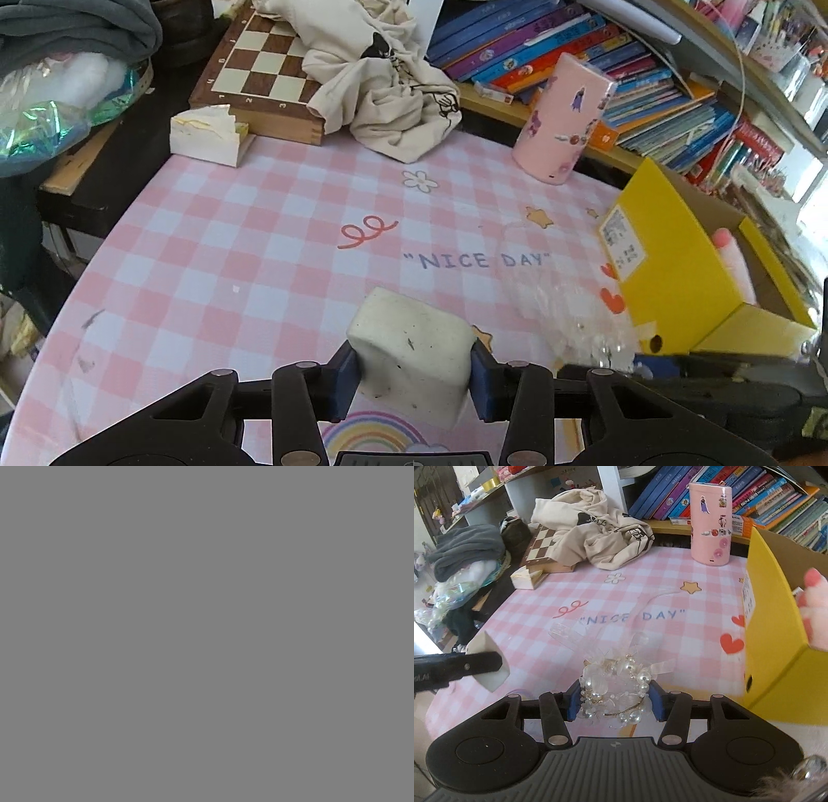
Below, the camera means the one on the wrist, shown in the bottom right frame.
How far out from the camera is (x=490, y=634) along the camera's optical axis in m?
0.33

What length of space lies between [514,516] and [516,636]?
1.854 feet

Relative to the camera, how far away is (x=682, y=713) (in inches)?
2.94

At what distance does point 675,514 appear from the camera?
16.08 inches

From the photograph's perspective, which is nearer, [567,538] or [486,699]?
[486,699]

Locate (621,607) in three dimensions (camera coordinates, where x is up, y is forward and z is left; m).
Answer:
(0.047, 0.295, -0.010)

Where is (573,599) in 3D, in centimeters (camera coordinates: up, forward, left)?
(6.8, 33.4, 7.2)

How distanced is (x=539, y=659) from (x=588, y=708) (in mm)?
161

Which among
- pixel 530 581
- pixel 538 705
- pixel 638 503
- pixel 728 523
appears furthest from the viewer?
pixel 638 503

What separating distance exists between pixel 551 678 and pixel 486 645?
109 mm

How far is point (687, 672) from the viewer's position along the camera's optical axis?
20.3 cm

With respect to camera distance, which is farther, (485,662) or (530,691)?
(530,691)

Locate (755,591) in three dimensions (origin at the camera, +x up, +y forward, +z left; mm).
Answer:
(57, 183, -171)

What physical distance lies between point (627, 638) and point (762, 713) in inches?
7.28

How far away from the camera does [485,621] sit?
39.7 centimetres

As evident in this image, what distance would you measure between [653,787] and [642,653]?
0.652 feet

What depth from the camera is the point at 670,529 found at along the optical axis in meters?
0.39

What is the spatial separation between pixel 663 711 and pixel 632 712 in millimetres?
40

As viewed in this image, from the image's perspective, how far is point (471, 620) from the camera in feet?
1.33

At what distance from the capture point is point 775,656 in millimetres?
105

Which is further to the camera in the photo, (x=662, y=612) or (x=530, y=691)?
(x=662, y=612)

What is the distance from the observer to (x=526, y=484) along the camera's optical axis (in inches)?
19.97

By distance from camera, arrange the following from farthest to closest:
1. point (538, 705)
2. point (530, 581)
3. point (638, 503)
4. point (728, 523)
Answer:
1. point (638, 503)
2. point (530, 581)
3. point (728, 523)
4. point (538, 705)
